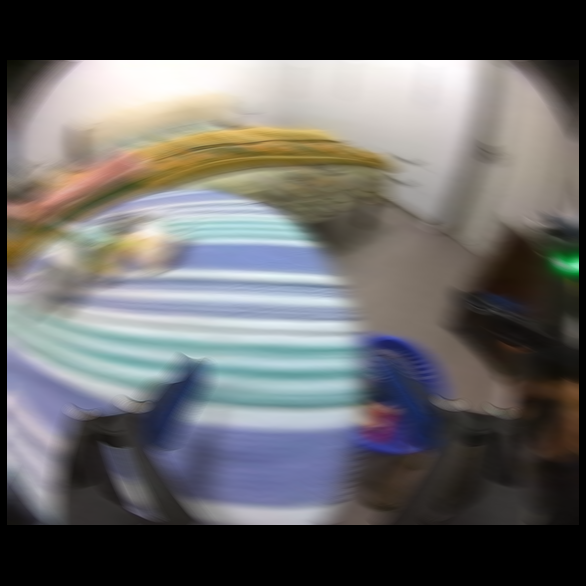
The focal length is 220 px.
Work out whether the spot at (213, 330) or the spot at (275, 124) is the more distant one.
The spot at (275, 124)
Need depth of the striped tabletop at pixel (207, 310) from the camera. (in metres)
Approx. 0.185 metres
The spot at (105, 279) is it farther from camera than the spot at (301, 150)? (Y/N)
N
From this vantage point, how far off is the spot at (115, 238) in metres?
Approx. 0.211 metres
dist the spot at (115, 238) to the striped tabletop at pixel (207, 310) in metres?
Approx. 0.183 metres
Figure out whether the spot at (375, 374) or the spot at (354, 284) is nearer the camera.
The spot at (375, 374)
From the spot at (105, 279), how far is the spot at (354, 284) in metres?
Approx. 0.903 metres
